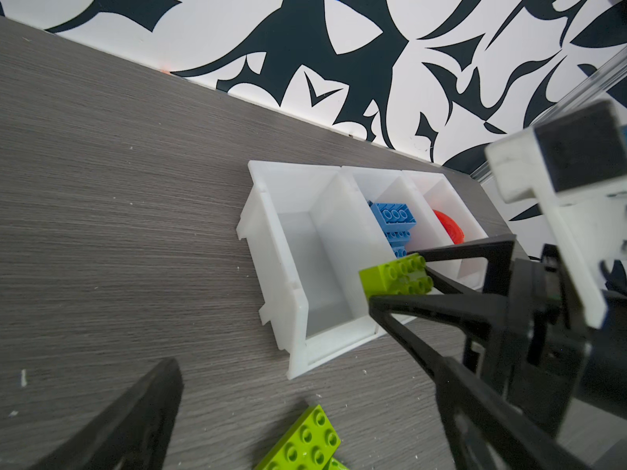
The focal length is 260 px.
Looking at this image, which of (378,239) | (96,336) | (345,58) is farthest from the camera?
(345,58)

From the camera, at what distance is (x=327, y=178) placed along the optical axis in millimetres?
311

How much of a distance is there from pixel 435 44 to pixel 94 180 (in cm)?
57.5

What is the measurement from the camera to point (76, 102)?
0.927 ft

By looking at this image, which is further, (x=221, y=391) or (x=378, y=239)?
(x=378, y=239)

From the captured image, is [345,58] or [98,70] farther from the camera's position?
[345,58]

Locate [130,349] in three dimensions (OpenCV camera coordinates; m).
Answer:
(-0.140, 0.082, 0.200)

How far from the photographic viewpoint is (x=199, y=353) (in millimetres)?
221

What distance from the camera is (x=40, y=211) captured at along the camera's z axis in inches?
8.48

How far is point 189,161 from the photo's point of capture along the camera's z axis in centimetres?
31.7

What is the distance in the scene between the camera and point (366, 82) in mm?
508

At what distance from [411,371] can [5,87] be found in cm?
52.1

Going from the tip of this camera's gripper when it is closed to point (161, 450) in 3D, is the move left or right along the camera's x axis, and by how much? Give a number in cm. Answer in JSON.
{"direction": "left", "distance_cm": 4.5}

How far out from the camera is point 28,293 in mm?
187

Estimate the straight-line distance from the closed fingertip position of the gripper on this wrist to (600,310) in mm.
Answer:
137

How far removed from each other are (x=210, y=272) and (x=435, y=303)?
20.2 cm

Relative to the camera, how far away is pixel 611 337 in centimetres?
12.9

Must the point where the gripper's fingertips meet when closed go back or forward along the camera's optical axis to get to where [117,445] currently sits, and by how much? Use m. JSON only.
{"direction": "back", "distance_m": 0.030}

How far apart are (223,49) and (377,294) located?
0.429 meters

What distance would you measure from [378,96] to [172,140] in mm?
413

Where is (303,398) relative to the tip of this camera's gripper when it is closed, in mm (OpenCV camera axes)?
(-6, 91, 148)

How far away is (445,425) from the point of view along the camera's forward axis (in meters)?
0.093

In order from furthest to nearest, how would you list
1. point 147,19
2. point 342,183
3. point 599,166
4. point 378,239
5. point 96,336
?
point 147,19 → point 342,183 → point 378,239 → point 96,336 → point 599,166

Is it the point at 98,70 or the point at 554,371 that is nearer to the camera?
the point at 554,371

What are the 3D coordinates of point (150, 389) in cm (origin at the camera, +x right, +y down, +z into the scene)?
(-4.8, 4.3, 7.8)

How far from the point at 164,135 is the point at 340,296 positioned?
0.941ft

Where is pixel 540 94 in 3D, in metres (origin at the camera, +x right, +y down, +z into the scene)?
(0.542, -0.315, 0.633)
